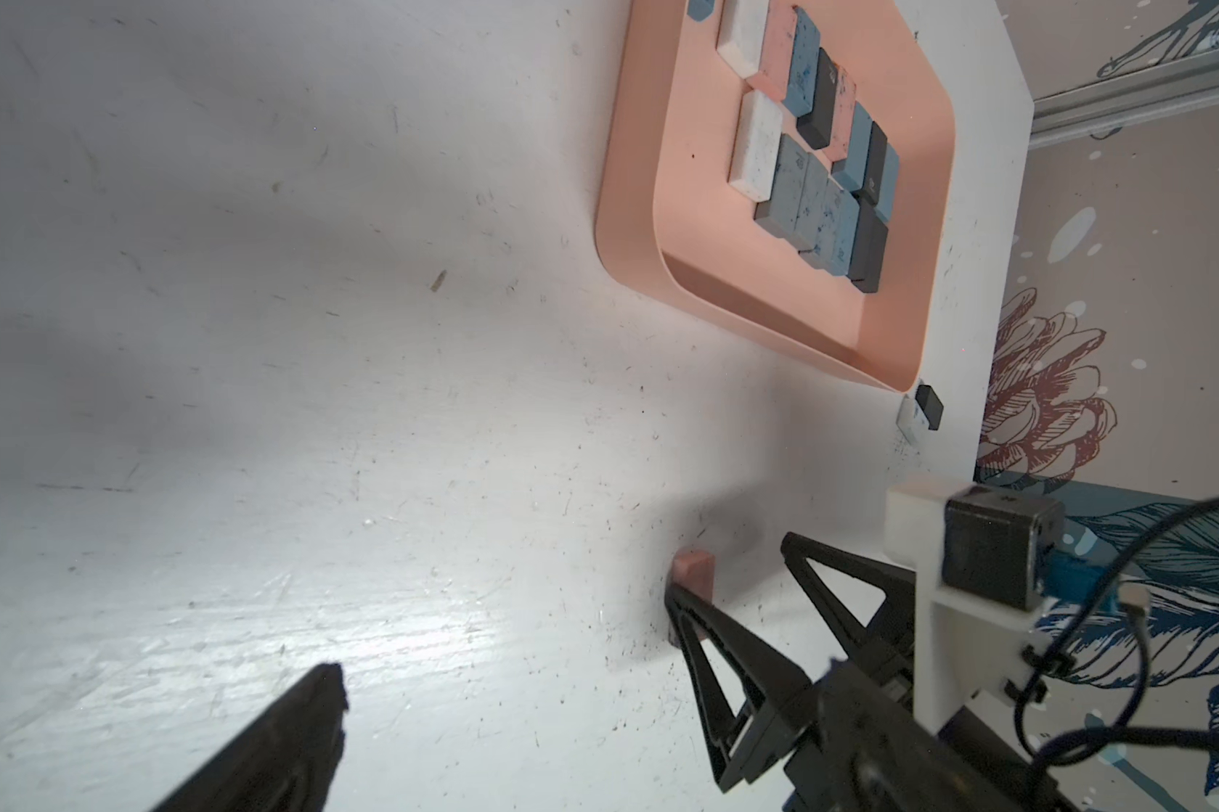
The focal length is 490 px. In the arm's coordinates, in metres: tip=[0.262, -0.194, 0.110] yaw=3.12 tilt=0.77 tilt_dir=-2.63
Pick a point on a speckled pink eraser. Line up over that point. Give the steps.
Speckled pink eraser: pixel (845, 101)
Where the gripper would land: (400, 539)
Gap right in the picture ≈ 0.277 m
Gap up in the picture ≈ 0.204 m
Picture right, in the arm's axes = (cos(yaw), sin(yaw)) = (cos(3.12), sin(3.12)) = (-1.000, 0.022)
Picture up, in the arm's axes = (-sin(yaw), cos(yaw)) = (-0.022, -1.000)
Move = gap right * picture right + gap up * picture up = 0.277 * (-1.000, 0.022) + 0.204 * (-0.022, -1.000) = (-0.281, -0.198) m
Target = tip + move = (0.262, -0.194) + (-0.281, -0.198) = (-0.019, -0.392) m
Distance to move = sqrt((-0.281)^2 + (-0.198)^2) = 0.344 m
Lined up already (within 0.02 m)? 0.344 >= 0.02, so no
